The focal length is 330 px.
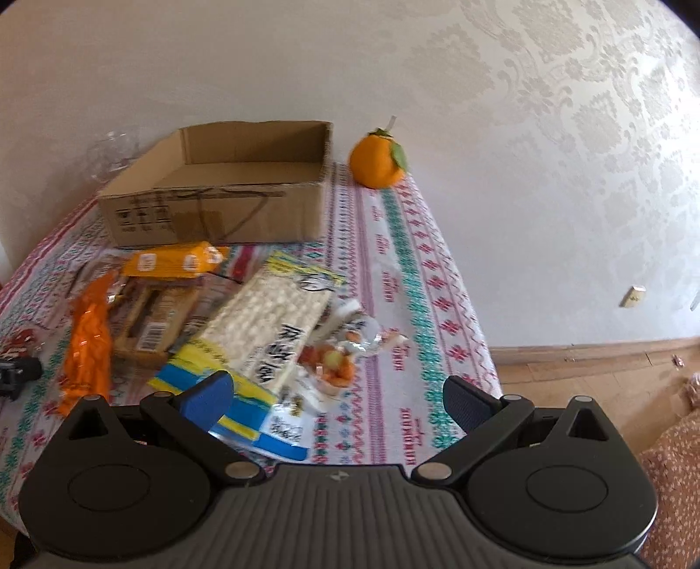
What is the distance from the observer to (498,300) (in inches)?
29.02

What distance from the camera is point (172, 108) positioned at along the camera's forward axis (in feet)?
1.386

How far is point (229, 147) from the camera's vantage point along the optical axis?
0.461m

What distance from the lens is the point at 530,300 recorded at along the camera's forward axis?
0.741 meters

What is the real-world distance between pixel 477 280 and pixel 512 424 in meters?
0.682

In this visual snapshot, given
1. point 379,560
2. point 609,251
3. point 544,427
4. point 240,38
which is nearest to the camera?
point 379,560

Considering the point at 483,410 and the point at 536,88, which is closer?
the point at 483,410

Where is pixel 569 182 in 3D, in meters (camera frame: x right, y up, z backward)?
(0.475, 0.246, -0.518)

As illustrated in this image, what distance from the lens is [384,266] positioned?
310 millimetres

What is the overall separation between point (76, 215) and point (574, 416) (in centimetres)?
59.1

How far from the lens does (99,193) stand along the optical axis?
0.874ft

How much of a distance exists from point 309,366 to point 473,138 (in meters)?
0.494

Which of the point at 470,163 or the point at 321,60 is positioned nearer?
the point at 321,60

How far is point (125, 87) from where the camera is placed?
14.85 inches

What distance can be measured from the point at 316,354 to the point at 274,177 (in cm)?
31.7

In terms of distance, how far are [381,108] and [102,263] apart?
1.469 feet

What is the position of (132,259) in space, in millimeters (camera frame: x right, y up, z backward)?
(-170, 34, -225)

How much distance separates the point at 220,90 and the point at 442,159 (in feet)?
1.287

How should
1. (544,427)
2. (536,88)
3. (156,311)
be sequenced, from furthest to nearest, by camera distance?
(536,88), (156,311), (544,427)

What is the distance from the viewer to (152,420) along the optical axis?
0.239 ft

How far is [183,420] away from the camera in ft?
0.241

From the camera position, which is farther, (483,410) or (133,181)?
(133,181)

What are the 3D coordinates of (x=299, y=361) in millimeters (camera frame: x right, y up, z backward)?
(-26, -38, -201)
